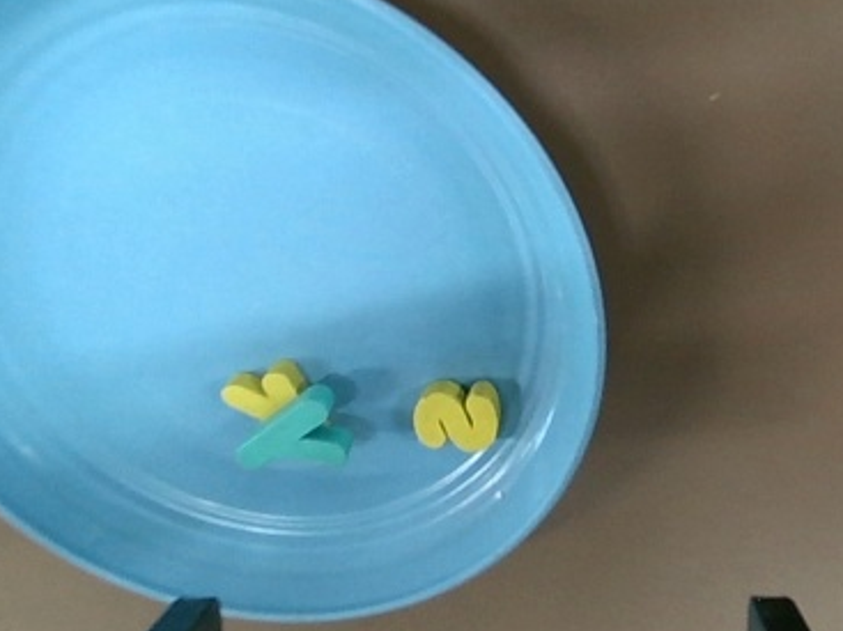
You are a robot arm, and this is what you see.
Question for the scene: gripper goes 6 cm ahead in its facing direction — is the blue plate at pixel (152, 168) still beyond it? (yes/no)
yes
how much to nudge the hand left or right for the blue plate
Reply in plain English.
9.3 cm to the left or so.
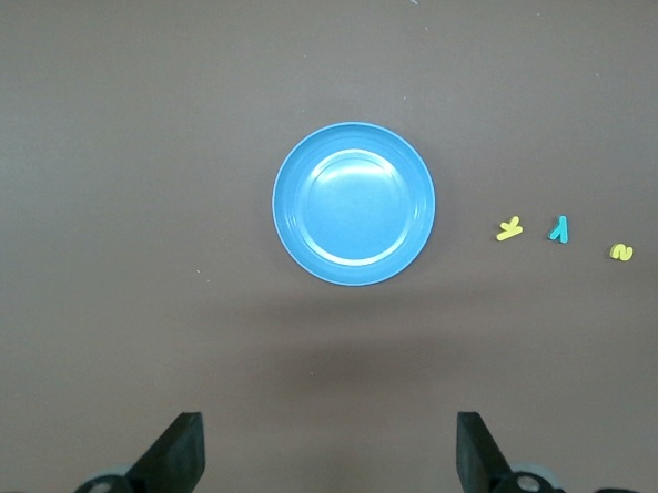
Question for the scene: gripper goes 80 cm ahead in its facing direction — is the blue plate at pixel (353, 188) still beyond it? (yes/no)
no
how much to nudge the hand left or right for the blue plate at pixel (353, 188)
Reply in plain English.
0.3 cm to the right or so.
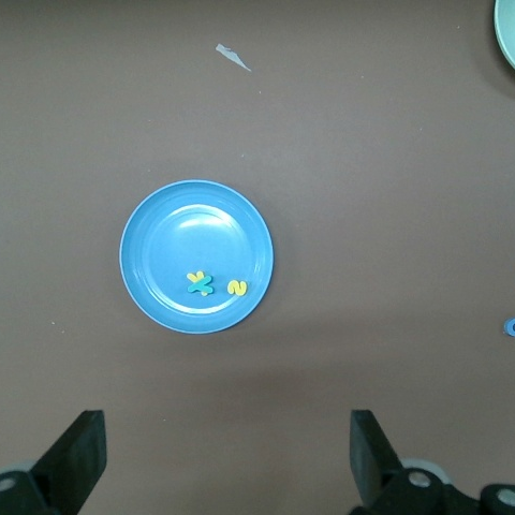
Question for the scene: gripper goes 20 cm ahead in its facing direction — is the blue plate at pixel (195, 236) still beyond it? (yes/no)
yes
how much to nudge the hand left or right for the blue plate at pixel (195, 236)
Reply in plain English.
6.9 cm to the left or so.
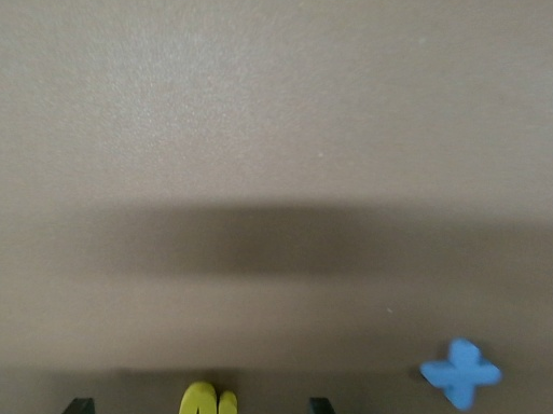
how much to nudge the hand left or right for the blue cross
Reply in plain English.
11.0 cm to the right or so.
